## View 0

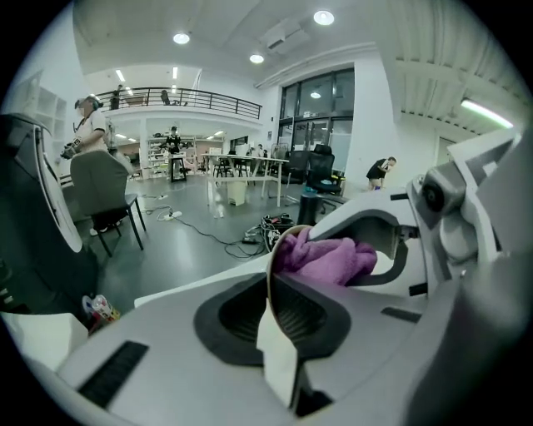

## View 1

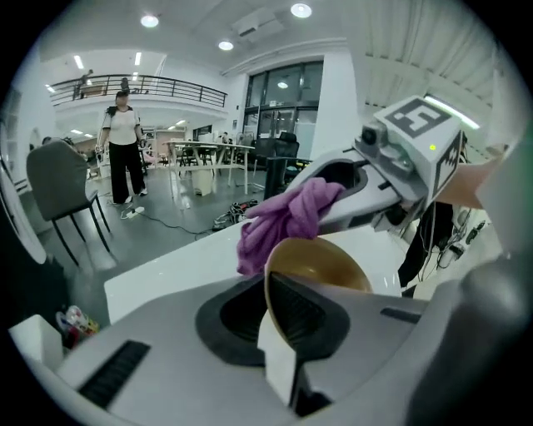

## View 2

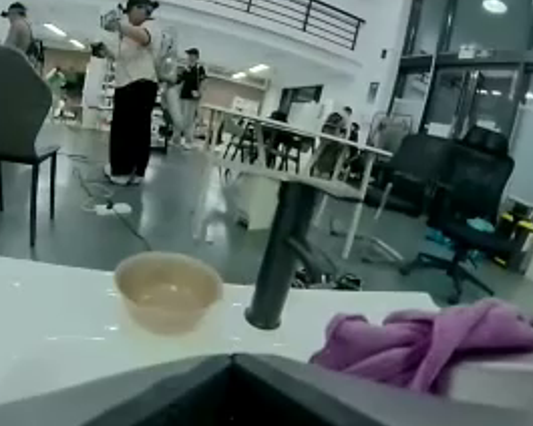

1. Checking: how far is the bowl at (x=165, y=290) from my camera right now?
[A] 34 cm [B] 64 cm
[A]
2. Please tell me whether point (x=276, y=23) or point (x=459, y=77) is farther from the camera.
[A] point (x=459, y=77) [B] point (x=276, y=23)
[B]
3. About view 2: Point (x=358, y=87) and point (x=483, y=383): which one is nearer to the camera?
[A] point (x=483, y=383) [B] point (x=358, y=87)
[A]
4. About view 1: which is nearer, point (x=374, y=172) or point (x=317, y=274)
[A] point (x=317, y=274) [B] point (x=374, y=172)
[B]
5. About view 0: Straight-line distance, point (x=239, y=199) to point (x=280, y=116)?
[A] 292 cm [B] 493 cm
[B]
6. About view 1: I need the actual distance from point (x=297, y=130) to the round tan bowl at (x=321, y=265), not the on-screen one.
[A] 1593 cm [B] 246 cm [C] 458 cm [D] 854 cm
[C]
